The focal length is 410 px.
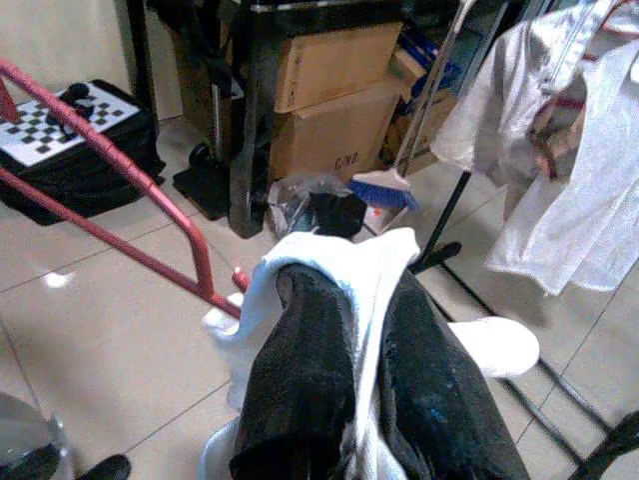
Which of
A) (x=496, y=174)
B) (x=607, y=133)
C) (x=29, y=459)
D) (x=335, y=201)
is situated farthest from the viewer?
(x=335, y=201)

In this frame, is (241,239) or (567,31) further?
(241,239)

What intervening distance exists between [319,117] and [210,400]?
0.791 m

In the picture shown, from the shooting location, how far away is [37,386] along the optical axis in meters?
0.899

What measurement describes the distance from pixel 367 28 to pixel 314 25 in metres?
0.213

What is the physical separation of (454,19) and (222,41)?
2.052ft

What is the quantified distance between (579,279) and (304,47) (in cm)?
86.4

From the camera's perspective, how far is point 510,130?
81.7 centimetres

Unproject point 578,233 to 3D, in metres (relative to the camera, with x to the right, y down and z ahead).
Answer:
(0.545, -0.001, 0.834)

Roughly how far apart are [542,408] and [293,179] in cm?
91.4

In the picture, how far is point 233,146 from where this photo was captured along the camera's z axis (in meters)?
1.122

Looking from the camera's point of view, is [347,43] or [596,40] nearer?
[596,40]

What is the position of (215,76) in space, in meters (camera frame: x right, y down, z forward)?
(-0.266, -0.404, 1.026)

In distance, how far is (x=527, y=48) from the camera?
0.759 metres

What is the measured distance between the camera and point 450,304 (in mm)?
1196

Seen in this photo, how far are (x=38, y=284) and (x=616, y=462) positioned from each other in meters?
1.524

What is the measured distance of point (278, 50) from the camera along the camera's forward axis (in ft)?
3.118

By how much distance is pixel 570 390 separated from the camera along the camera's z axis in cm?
103.4

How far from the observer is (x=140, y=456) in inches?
32.79

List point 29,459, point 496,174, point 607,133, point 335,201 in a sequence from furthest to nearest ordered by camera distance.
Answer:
point 335,201 → point 496,174 → point 607,133 → point 29,459

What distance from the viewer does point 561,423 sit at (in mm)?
982

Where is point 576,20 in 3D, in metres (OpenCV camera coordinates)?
(0.465, -0.385, 0.720)

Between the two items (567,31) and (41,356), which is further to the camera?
(41,356)
